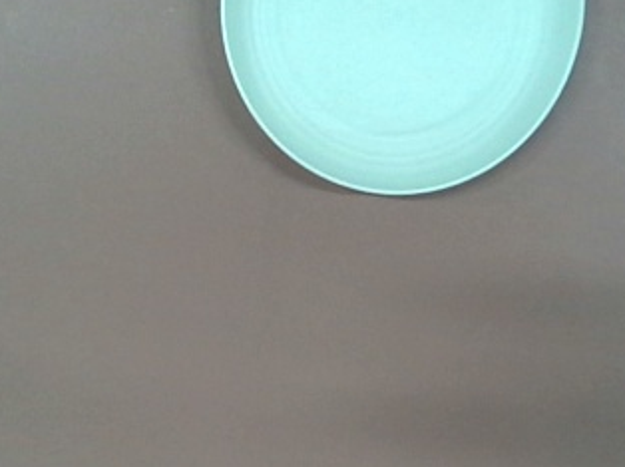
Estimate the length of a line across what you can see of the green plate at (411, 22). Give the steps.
Physical span ≈ 22.9 cm
Endpoints: (221, 22), (582, 22)
Span in the image = 582 - 221 = 361 px
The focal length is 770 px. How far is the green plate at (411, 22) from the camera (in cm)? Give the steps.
Depth = focal length × physical span / span in the image = 770 × 22.9 / 361 = 48.8 cm
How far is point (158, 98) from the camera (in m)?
0.513
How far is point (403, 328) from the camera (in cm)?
56.4
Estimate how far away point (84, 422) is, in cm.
58.3
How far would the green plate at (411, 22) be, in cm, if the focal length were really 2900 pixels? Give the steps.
Depth = focal length × physical span / span in the image = 2900 × 22.9 / 361 = 184.0 cm
